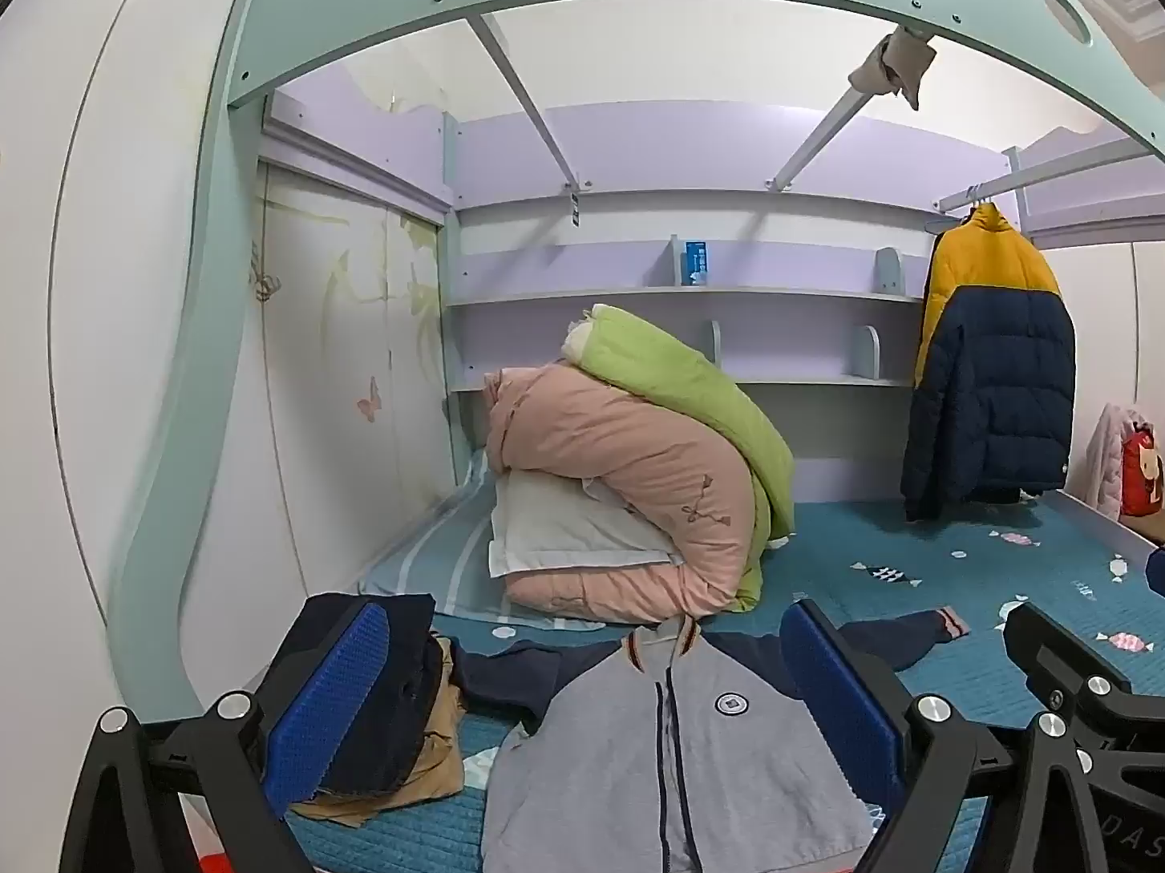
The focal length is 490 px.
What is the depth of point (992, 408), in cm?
91.6
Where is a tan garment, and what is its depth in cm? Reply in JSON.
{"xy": [438, 768], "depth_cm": 48.2}
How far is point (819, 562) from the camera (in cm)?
102.3
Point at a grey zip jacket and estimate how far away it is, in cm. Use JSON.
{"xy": [665, 786], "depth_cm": 49.7}
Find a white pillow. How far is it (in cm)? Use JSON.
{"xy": [545, 522], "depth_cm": 86.7}
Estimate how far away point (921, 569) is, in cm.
91.4
